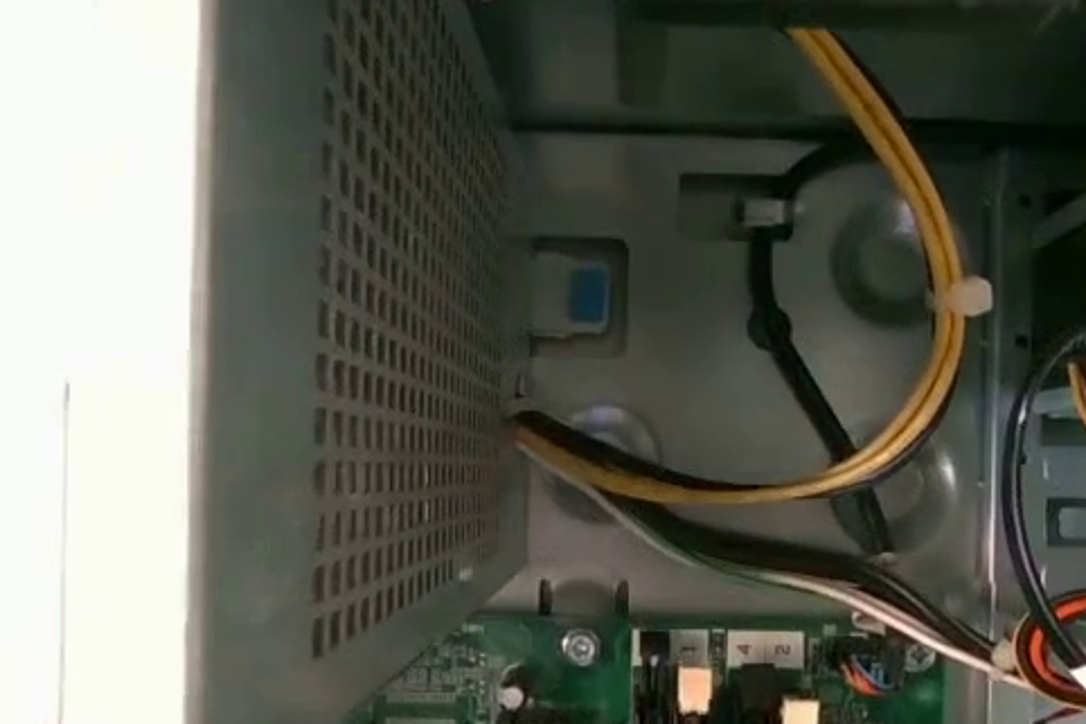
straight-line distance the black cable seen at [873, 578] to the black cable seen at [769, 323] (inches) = 2.4
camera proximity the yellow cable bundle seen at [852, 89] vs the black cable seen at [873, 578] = yellow cable bundle
